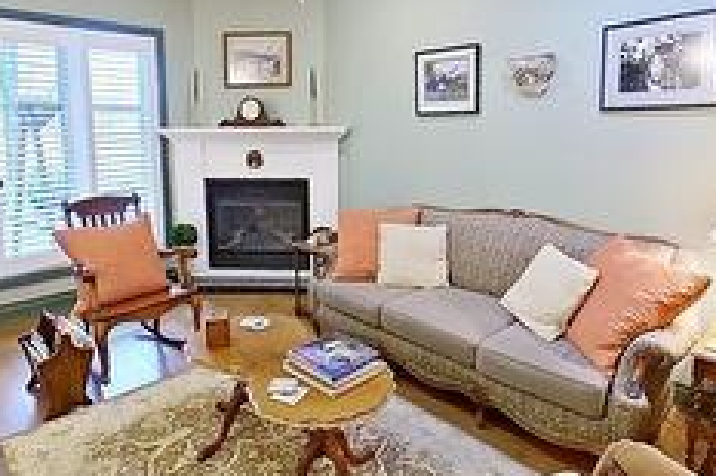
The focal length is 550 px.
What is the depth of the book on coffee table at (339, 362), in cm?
219.7
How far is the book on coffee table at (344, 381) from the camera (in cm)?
212.3
